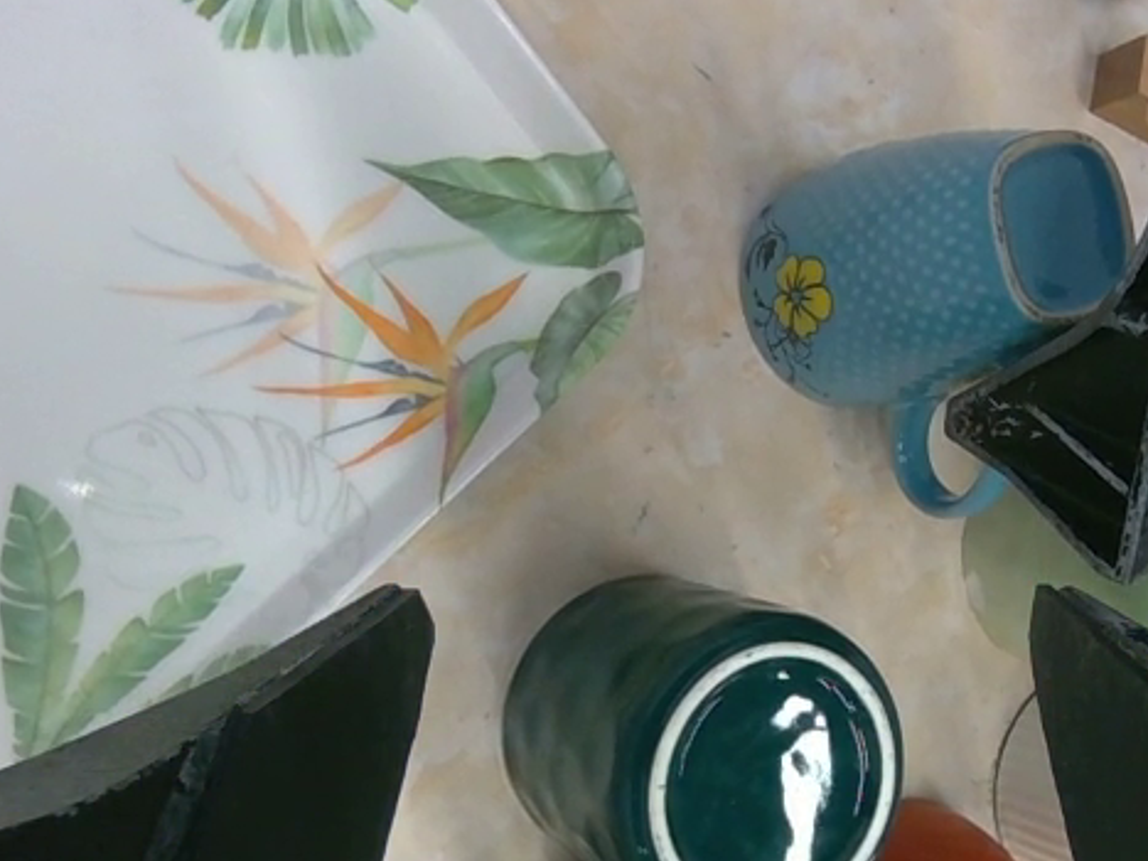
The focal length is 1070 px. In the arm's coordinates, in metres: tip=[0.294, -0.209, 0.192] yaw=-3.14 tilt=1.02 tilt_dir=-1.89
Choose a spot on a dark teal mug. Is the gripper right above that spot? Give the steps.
Dark teal mug: at (704, 741)
Going straight down, the gripper lands at: (446, 581)
Gap right in the image ≈ 0.044 m
Gap up in the image ≈ -0.036 m
Image right, in the arm's axes = (cos(yaw), sin(yaw)) = (cos(-3.14), sin(-3.14)) = (-1.000, -0.002)
Image up, in the arm's axes = (-sin(yaw), cos(yaw)) = (0.002, -1.000)
Move = gap right · image right + gap up · image up = 0.044 · (-1.000, -0.002) + (-0.036) · (0.002, -1.000) = (-0.044, 0.036) m
New position = tip + move = (0.294, -0.209) + (-0.044, 0.036) = (0.250, -0.173) m
Distance to move = √((-0.044)² + 0.036²) = 0.057 m
Lined up (within 0.02 m)? 0.057 ≥ 0.02, so no
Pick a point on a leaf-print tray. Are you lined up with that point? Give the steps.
Leaf-print tray: at (153, 230)
Going straight down, the gripper lands at: (446, 581)
Gap right in the image ≈ -0.078 m
Gap up in the image ≈ 0.089 m
Image right, in the arm's axes = (cos(yaw), sin(yaw)) = (cos(-3.14), sin(-3.14)) = (-1.000, -0.002)
Image up, in the arm's axes = (-sin(yaw), cos(yaw)) = (0.002, -1.000)
Move = gap right · image right + gap up · image up = -0.078 · (-1.000, -0.002) + 0.089 · (0.002, -1.000) = (0.078, -0.089) m
New position = tip + move = (0.294, -0.209) + (0.078, -0.089) = (0.372, -0.298) m
Distance to move = √(0.078² + (-0.089)²) = 0.118 m
Lined up (within 0.02 m)? 0.118 ≥ 0.02, so no
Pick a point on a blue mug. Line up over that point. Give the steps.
Blue mug: at (935, 254)
Going straight down, the gripper lands at: (446, 581)
Gap right in the image ≈ 0.109 m
Gap up in the image ≈ 0.089 m
Image right, in the arm's axes = (cos(yaw), sin(yaw)) = (cos(-3.14), sin(-3.14)) = (-1.000, -0.002)
Image up, in the arm's axes = (-sin(yaw), cos(yaw)) = (0.002, -1.000)
Move = gap right · image right + gap up · image up = 0.109 · (-1.000, -0.002) + 0.089 · (0.002, -1.000) = (-0.109, -0.089) m
New position = tip + move = (0.294, -0.209) + (-0.109, -0.089) = (0.185, -0.298) m
Distance to move = √((-0.109)² + (-0.089)²) = 0.141 m
Lined up already (within 0.02 m)? 0.141 ≥ 0.02, so no
